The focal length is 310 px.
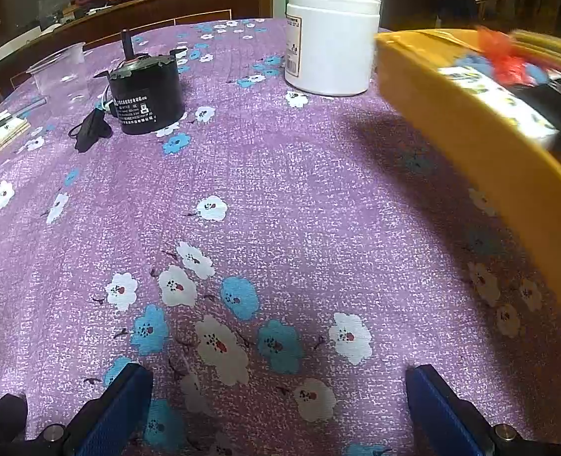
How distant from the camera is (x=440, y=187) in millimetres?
182

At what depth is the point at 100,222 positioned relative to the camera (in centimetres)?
15.7

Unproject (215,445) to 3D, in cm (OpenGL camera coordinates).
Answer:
(-2.3, -7.5, -8.6)

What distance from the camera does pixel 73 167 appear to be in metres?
0.198

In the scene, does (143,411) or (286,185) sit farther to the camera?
(286,185)

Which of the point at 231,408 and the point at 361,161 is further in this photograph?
the point at 361,161

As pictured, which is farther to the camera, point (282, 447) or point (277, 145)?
point (277, 145)

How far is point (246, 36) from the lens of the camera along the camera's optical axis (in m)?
0.444

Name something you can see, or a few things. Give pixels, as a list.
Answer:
- yellow tray (534, 196)
- white patterned packet (494, 96)

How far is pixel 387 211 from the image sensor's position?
16.3 cm

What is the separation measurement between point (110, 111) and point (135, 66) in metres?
0.058

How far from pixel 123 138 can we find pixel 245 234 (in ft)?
0.495

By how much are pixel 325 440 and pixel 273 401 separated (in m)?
0.024

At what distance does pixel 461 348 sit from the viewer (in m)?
0.110

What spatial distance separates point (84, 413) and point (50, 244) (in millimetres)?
126

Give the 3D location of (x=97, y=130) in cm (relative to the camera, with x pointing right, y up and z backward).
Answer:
(-14.8, 8.6, -21.3)

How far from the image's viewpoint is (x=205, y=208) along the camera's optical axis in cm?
16.3

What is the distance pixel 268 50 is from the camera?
380mm
